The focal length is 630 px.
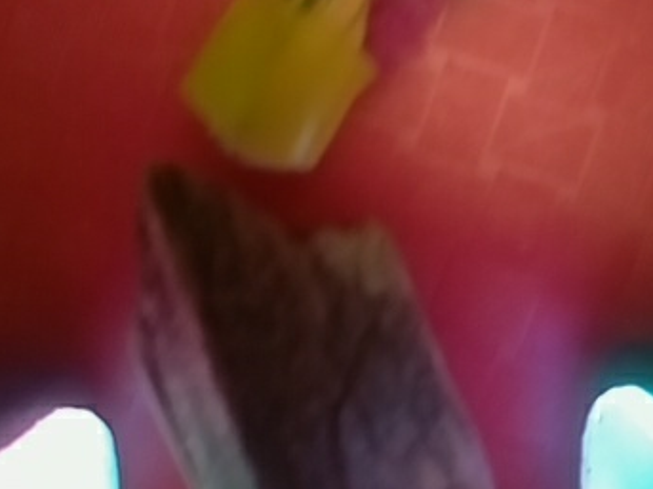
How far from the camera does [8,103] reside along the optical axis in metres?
0.069

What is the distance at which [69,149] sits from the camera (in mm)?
70

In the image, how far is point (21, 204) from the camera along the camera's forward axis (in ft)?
0.234

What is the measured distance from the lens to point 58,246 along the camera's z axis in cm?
7.2

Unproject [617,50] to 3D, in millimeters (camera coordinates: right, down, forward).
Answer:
(33, -22, 69)

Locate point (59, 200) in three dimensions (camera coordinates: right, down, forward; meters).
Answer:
(-0.031, -0.005, 0.071)

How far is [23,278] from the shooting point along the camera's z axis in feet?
0.239

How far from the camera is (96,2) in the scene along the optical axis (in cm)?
6.8

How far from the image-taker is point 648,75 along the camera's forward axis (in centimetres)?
6.9

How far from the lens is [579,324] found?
74 mm

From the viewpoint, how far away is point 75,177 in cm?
7.1
